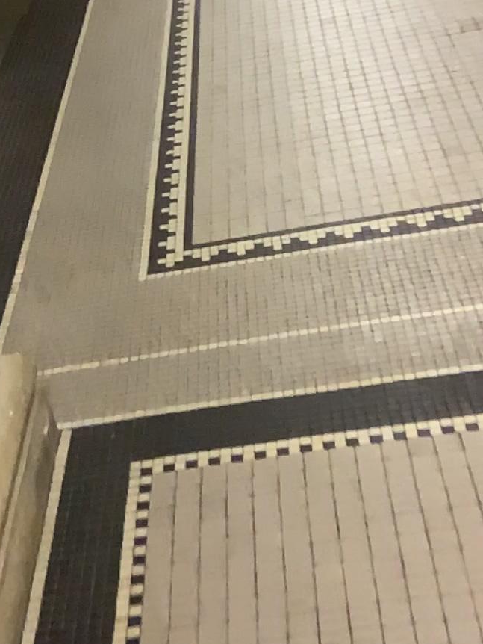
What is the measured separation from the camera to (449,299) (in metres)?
2.33

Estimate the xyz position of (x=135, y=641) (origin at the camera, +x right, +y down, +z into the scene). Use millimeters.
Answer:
(-155, 462, 1756)

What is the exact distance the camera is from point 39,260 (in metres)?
2.72

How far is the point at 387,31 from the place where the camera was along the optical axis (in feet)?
11.5

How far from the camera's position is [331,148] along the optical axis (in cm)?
294

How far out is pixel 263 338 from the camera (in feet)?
7.60

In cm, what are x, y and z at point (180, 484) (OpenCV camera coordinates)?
(-10, 27, 201)

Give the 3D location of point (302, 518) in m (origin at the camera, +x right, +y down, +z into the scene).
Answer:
(0.10, 0.31, 1.90)

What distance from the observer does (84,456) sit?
6.96 ft

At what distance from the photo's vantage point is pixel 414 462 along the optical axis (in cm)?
197

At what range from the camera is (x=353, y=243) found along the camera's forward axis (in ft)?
8.39

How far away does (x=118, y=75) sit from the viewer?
11.8 feet
